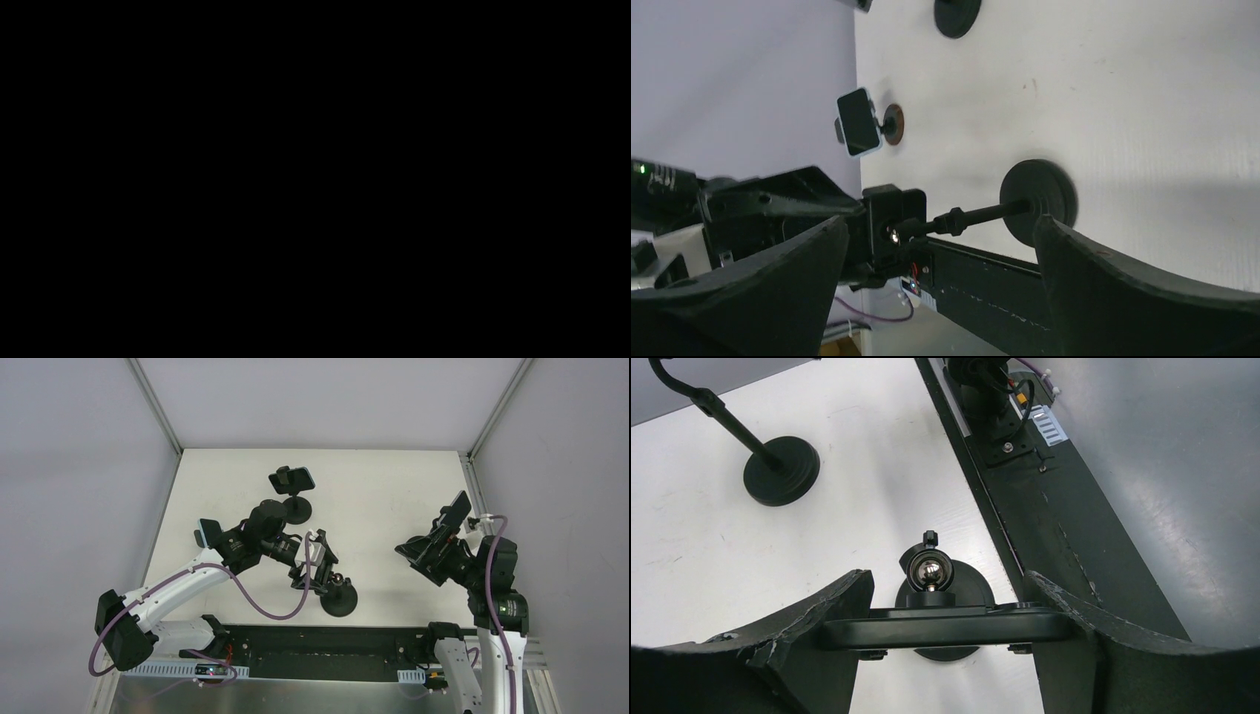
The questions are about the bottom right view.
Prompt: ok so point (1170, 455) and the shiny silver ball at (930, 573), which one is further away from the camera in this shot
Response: Point (1170, 455) is the more distant one.

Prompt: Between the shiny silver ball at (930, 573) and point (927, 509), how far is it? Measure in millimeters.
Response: I get 249 mm.

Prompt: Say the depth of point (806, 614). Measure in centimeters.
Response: Looks like 9.2 cm.

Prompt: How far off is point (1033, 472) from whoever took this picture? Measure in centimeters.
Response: 42.1 cm or so.

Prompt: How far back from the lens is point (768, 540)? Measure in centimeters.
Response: It's about 43.9 cm away.

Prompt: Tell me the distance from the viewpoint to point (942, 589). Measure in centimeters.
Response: The camera is 18.2 cm from point (942, 589).

